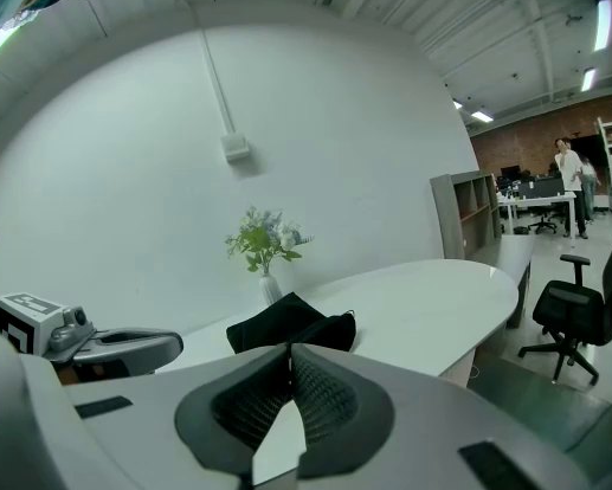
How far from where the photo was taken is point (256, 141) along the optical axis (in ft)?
2.068

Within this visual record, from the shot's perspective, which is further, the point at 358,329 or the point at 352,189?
the point at 352,189

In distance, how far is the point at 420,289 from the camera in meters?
0.430

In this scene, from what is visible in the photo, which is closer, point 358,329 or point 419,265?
point 358,329

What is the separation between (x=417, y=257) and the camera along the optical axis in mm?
935

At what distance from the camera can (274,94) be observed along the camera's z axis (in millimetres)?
650

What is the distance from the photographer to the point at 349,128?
77.9 centimetres

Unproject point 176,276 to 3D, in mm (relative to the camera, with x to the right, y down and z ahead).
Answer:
(-458, 109, 539)

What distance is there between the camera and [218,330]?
0.519 m

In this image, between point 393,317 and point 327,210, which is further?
point 327,210

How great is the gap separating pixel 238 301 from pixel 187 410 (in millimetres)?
635

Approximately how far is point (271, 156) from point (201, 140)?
277 mm

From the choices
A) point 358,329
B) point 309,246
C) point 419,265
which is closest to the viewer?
point 358,329

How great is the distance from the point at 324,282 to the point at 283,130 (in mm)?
649

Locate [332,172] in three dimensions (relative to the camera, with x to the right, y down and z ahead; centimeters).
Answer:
(11.4, -31.1, 74.3)

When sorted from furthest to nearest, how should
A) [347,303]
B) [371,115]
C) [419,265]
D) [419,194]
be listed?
[419,194]
[371,115]
[419,265]
[347,303]

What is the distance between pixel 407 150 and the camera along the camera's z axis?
0.922m

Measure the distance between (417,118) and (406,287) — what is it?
3.880 feet

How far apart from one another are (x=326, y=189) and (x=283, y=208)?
20.1 cm

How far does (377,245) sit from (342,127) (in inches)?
22.82

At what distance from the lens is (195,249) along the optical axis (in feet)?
1.849

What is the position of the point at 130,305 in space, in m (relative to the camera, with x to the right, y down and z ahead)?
(-0.651, 0.223, 0.469)

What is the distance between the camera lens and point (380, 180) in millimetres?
838
